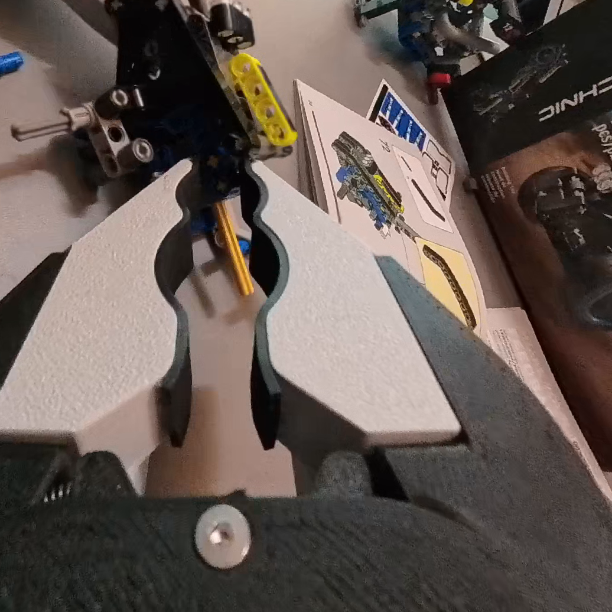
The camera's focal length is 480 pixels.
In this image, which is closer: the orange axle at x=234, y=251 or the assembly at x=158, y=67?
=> the assembly
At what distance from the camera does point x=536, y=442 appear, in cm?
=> about 7.4 centimeters
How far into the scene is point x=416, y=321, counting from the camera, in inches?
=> about 3.4 inches
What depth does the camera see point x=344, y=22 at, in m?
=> about 0.284 meters
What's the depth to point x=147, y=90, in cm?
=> about 13.1 centimeters
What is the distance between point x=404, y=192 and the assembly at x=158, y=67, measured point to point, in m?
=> about 0.160 meters
